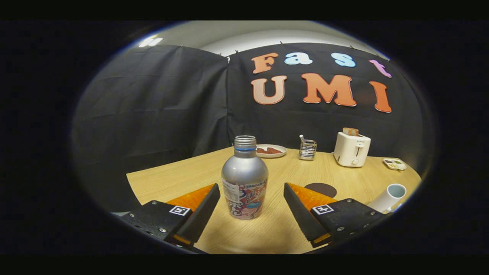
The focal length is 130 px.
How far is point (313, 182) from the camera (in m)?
0.354
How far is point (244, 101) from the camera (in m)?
1.229
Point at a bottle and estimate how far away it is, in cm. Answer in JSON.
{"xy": [245, 170], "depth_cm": 16.3}
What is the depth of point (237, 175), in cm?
16.2
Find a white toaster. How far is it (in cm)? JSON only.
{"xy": [352, 146], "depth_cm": 40.6}
